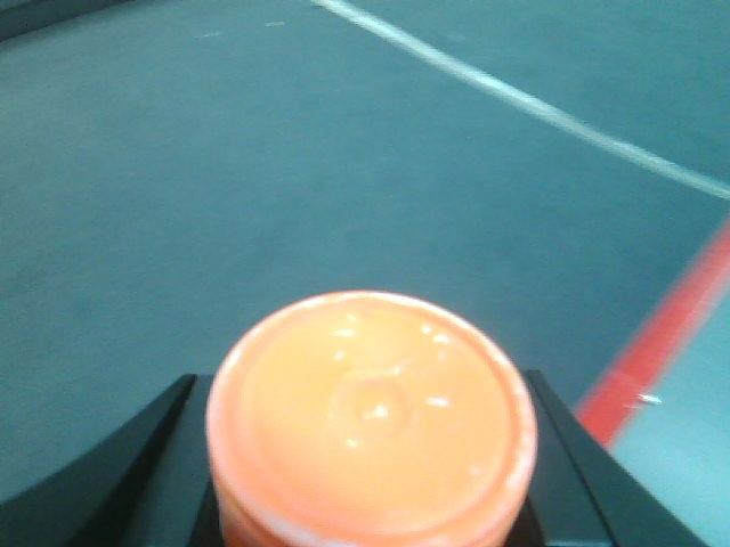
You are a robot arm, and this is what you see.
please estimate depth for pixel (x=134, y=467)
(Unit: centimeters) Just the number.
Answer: 8.3
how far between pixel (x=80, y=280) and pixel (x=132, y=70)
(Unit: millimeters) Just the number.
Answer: 410
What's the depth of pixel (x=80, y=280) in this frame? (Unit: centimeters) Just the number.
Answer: 52.5
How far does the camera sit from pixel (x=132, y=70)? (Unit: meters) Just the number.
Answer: 0.813
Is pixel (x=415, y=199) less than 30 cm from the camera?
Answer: No.
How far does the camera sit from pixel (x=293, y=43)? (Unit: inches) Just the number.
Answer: 34.7
